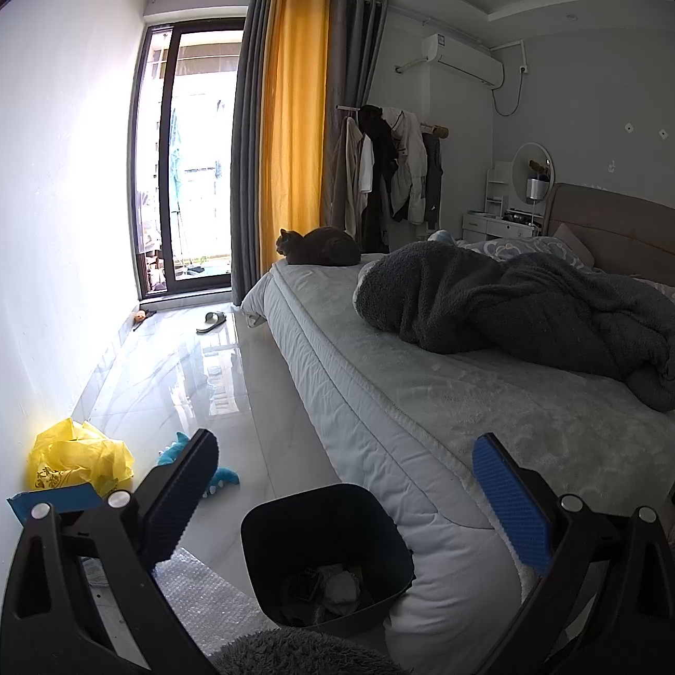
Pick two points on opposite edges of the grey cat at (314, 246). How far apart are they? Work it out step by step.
True size ~ 33.6 cm
Edge pixels: (276, 246), (358, 246)
Apparent size = 358 - 276 = 82 px
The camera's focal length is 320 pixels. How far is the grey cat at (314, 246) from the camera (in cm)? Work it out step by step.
Distance from the camera = focal length * true size / apparent size = 320 * 33.6 / 82 = 131.1 cm
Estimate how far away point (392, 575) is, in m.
0.432
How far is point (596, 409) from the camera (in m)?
0.403
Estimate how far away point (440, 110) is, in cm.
207.4
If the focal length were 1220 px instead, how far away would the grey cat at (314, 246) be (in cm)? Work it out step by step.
Distance from the camera = focal length * true size / apparent size = 1220 * 33.6 / 82 = 499.9 cm
